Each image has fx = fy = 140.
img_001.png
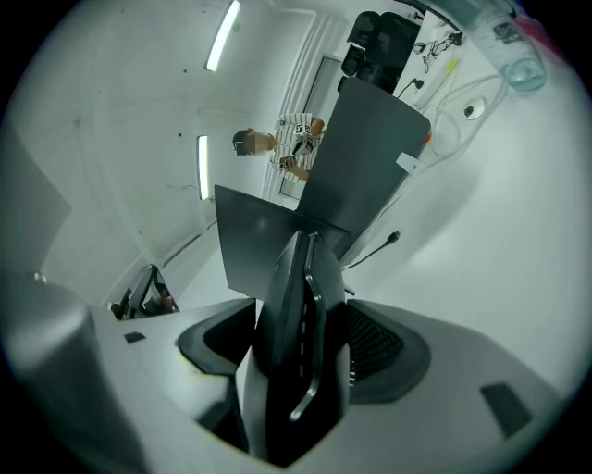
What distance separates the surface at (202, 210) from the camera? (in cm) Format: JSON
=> {"result_cm": 293.8}
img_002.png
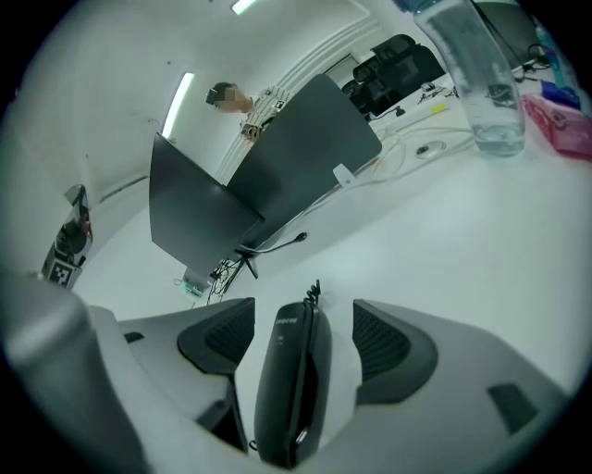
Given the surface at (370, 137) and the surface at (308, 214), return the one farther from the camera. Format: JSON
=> {"result": "surface at (308, 214)"}
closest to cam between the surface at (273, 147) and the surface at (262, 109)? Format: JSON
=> {"result": "surface at (273, 147)"}
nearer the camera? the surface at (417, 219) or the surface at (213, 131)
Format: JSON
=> {"result": "surface at (417, 219)"}
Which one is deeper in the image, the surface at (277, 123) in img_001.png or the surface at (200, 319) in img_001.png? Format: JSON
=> {"result": "surface at (277, 123) in img_001.png"}
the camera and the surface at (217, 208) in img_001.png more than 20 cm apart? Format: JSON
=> {"result": true}
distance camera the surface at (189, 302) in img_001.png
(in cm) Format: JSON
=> {"result_cm": 208.1}
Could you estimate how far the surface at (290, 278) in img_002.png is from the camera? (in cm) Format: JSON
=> {"result_cm": 29.7}
